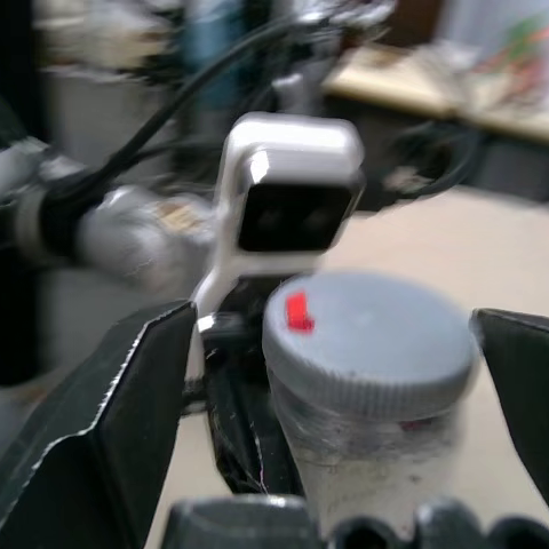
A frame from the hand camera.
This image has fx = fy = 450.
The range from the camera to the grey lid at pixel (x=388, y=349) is 3.7 inches.
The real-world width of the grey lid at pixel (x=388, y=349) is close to 1.8 inches.
